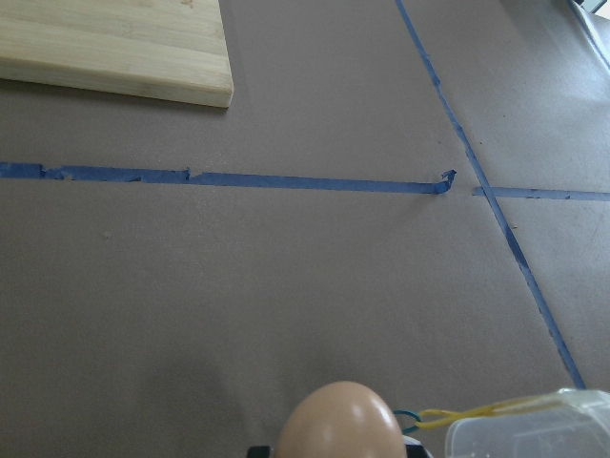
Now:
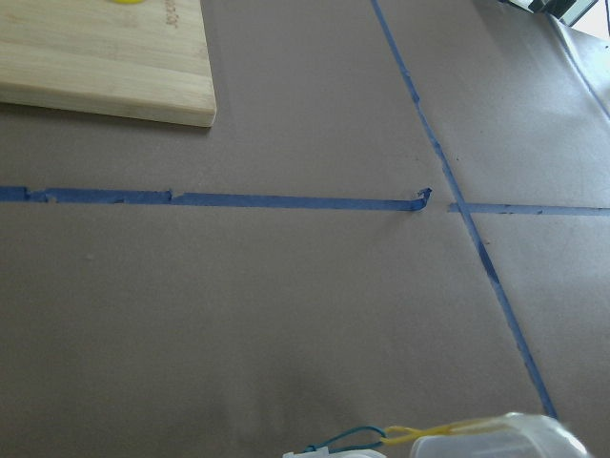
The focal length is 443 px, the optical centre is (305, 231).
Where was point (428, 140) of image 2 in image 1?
[450, 123]
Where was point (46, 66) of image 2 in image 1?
[61, 44]
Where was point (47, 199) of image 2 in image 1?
[62, 177]
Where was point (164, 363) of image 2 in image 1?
[184, 343]
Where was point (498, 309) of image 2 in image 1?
[527, 294]
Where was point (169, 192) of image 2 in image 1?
[186, 171]
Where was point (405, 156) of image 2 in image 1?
[427, 138]
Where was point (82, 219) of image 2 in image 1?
[98, 197]
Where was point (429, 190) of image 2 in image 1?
[453, 172]
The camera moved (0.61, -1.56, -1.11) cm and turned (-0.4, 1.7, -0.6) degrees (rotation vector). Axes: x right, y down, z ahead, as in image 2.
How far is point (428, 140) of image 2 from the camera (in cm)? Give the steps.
In image 1: (450, 123)
Lens distortion: small
Without the rotation = (450, 123) rotated by (0.4, -1.7, 0.6) degrees = (437, 122)
Parallax in y = 122 - 140 = -18 px
Pixels from centre = 122 - 231 = -109 px
Depth = (focal length × move down - pixels from centre × move ahead) / parallax = (443 × (-1.56) - (-109) × (-1.11)) / (-18) = (-691.08 - 120.99) / (-18) = -812.07 / (-18) = 45.1 cm
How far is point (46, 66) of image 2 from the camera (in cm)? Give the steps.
In image 1: (61, 44)
Lens distortion: small
Without the rotation = (61, 44) rotated by (0.4, -1.7, 0.6) degrees = (45, 34)
Parallax in y = 34 - 66 = -32 px
Pixels from centre = 34 - 231 = -197 px
Depth = (focal length × move down - pixels from centre × move ahead) / parallax = (443 × (-1.56) - (-197) × (-1.11)) / (-32) = (-691.08 - 218.67) / (-32) = -909.75 / (-32) = 28.4 cm
